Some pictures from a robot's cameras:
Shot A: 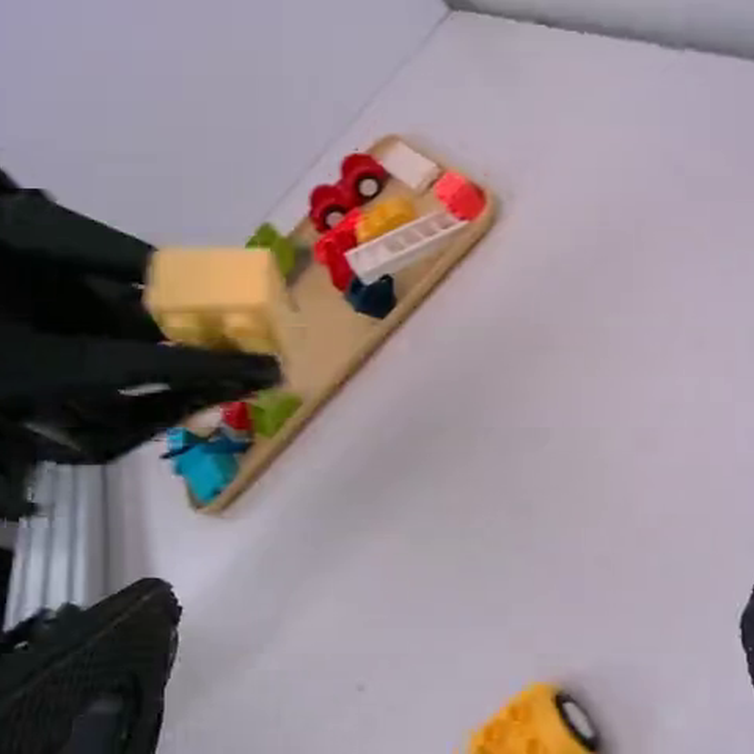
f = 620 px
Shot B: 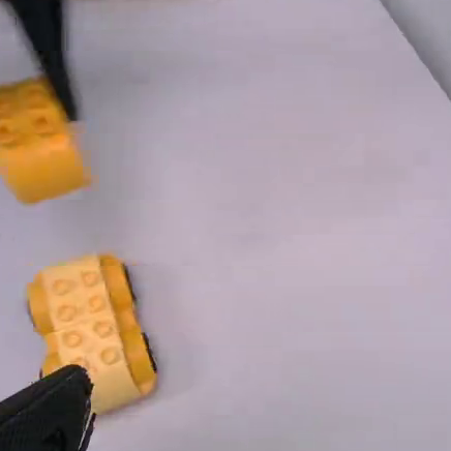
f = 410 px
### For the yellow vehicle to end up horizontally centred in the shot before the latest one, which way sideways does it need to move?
Left.

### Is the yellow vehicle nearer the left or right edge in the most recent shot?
Left.

